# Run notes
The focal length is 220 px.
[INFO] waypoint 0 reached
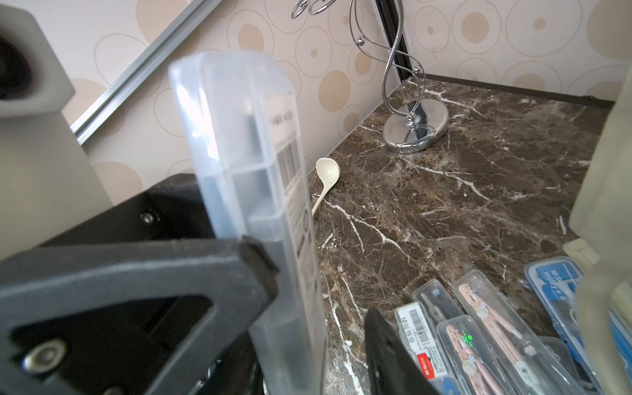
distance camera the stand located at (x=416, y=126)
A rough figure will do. Around 50 cm.
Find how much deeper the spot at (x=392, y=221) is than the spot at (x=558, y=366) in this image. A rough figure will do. Around 22 cm.
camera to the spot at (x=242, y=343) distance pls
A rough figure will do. Around 7 cm.
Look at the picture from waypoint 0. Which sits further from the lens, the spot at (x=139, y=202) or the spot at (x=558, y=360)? The spot at (x=558, y=360).
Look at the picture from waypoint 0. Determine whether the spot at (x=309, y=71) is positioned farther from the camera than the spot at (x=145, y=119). Yes.
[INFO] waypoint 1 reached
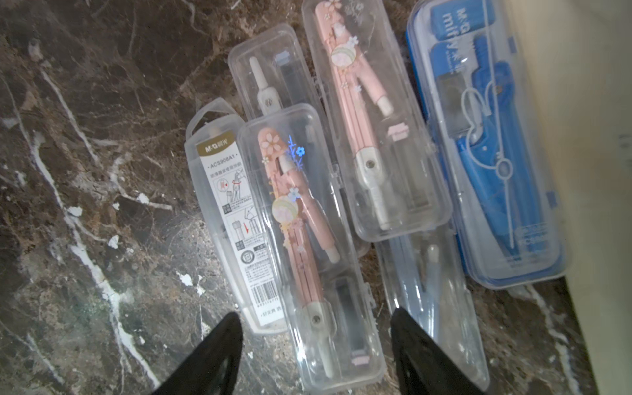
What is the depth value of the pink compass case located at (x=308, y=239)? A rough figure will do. Around 11 cm.
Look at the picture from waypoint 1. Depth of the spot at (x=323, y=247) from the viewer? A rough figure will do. Around 12 cm.
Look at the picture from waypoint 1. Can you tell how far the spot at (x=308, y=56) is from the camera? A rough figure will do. Around 15 cm.
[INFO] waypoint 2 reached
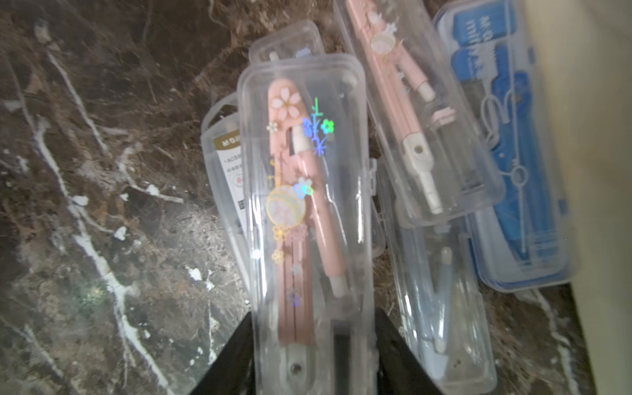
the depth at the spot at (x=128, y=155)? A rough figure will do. Around 16 cm.
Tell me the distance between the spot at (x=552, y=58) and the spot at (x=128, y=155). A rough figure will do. Around 27 cm.
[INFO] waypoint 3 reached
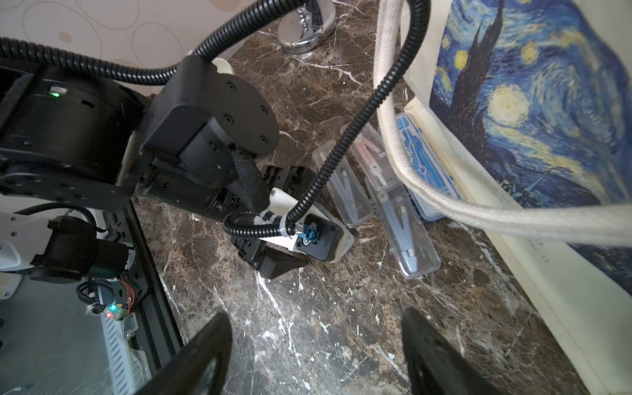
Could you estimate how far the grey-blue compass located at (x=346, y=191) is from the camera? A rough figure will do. Around 32 cm.
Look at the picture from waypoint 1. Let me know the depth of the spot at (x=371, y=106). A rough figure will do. Around 12 cm.
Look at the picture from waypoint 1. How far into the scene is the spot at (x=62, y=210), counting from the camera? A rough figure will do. Around 17 cm.
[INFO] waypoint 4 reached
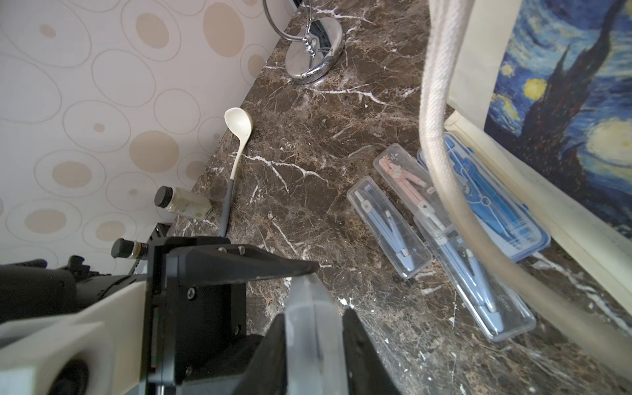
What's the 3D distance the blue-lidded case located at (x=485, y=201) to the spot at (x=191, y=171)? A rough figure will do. Around 68 cm.
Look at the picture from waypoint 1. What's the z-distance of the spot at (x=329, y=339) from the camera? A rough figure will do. Around 11 cm.
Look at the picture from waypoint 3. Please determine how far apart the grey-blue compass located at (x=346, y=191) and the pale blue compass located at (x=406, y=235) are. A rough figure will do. Around 10 cm.
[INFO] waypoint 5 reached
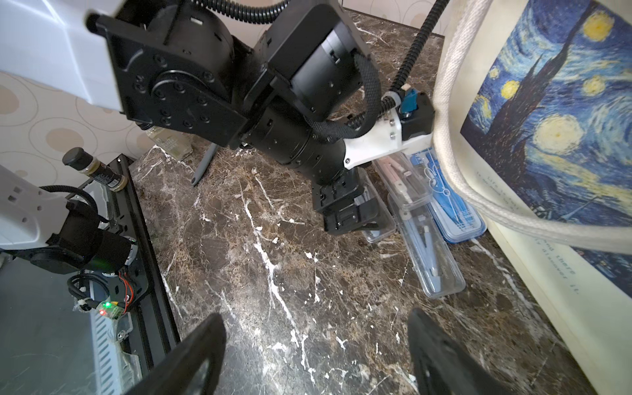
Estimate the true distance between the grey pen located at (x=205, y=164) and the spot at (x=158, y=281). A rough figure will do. Around 22 cm.
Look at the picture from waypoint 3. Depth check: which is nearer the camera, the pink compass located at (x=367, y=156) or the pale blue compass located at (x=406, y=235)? The pale blue compass.
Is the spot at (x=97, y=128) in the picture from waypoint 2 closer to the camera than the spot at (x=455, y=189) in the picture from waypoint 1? No.
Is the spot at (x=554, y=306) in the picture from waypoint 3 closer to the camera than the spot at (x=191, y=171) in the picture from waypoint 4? Yes.
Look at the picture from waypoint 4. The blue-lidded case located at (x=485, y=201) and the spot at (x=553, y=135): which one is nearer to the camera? The spot at (x=553, y=135).
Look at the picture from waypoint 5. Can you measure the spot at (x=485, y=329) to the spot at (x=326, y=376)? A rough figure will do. Around 18 cm.
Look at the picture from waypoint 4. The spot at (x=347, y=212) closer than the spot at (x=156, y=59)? Yes.
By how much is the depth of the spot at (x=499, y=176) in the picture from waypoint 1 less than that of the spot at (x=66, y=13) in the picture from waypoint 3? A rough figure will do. 30 cm.
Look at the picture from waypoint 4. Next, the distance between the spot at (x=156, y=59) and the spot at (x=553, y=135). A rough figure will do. Around 66 cm.
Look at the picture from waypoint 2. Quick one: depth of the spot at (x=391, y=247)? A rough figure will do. Around 14 cm.
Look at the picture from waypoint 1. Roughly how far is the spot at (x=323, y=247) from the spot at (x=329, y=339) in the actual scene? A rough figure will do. Around 5 cm.
